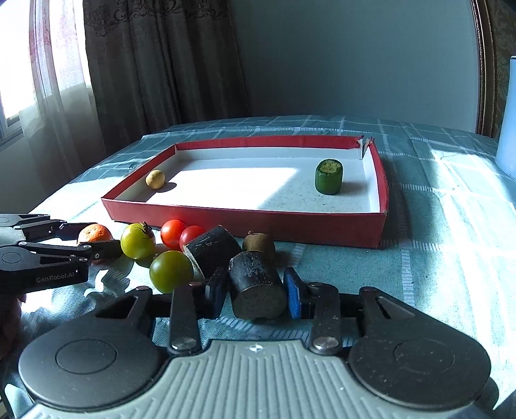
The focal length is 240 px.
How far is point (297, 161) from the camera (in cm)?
33.6
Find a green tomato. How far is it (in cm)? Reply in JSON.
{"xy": [171, 269], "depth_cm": 16.1}
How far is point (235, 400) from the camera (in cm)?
3.9
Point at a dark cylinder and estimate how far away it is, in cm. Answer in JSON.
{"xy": [257, 288], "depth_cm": 11.8}
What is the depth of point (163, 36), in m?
0.811
